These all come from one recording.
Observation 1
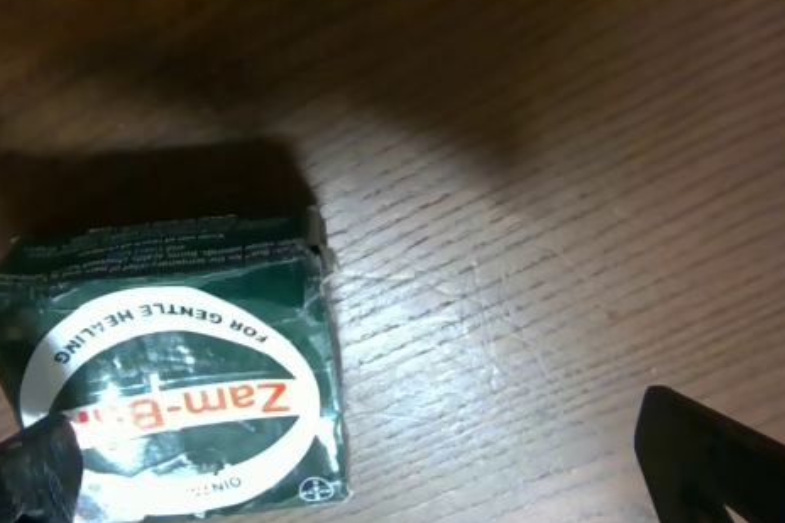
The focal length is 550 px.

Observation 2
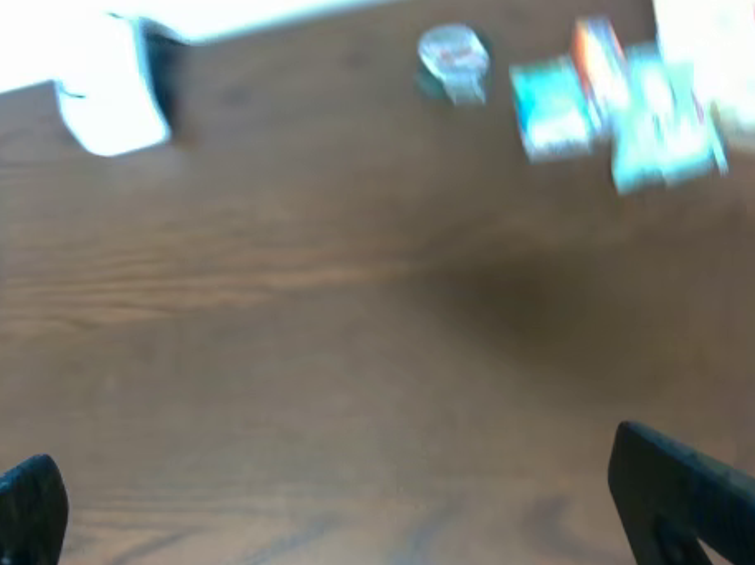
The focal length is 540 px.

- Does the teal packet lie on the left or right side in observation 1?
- Left
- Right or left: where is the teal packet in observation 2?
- Right
